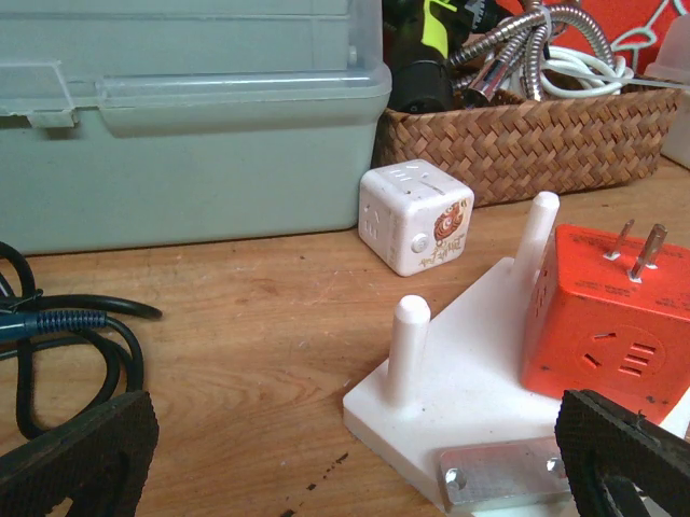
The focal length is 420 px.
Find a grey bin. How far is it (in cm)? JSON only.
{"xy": [183, 117], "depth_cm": 23.8}
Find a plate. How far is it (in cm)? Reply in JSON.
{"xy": [463, 377], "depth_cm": 20.2}
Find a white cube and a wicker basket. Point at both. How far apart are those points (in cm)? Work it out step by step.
White cube: pixel (415, 215), depth ≈ 25.4 cm
Wicker basket: pixel (518, 140), depth ≈ 32.3 cm
Difference in the image plane ≈ 11.2 cm
Depth difference = 32.3 − 25.4 = 6.9 cm
Straight-line distance = √(difference in the image plane² + depth difference²) = √(11.2² + 6.9²) = 13.2 cm
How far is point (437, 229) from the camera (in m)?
0.271
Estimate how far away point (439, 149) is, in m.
0.311
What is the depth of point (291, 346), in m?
0.236
